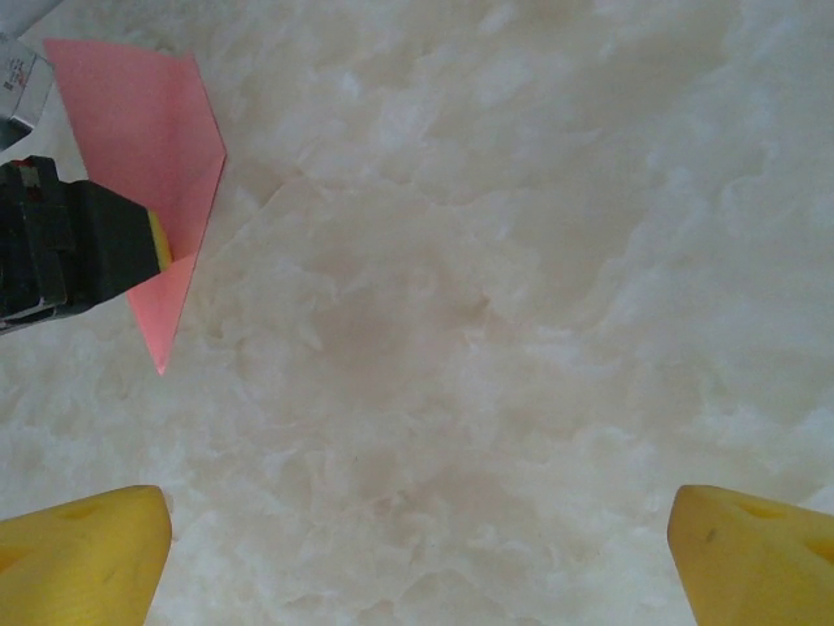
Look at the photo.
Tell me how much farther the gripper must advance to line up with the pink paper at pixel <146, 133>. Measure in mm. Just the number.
283
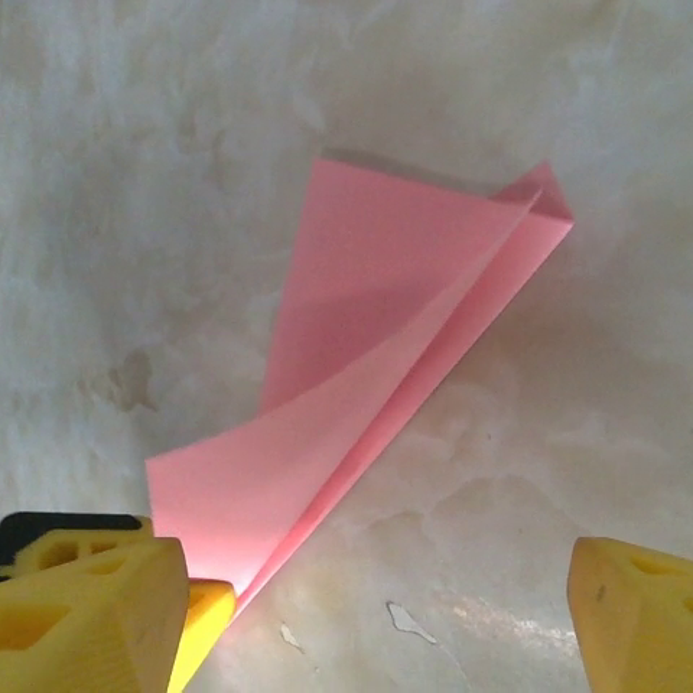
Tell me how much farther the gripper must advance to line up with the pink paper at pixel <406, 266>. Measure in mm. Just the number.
76
